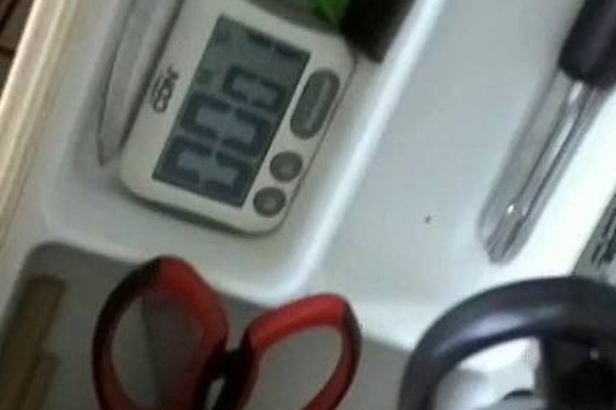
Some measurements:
Prompt: Give me the width of the white timer located at (252,68), please. (in cm) Round it.
Response: 6

Prompt: Give me the range from the camera to the white timer located at (252,68). (in cm) Round it.
Response: 36

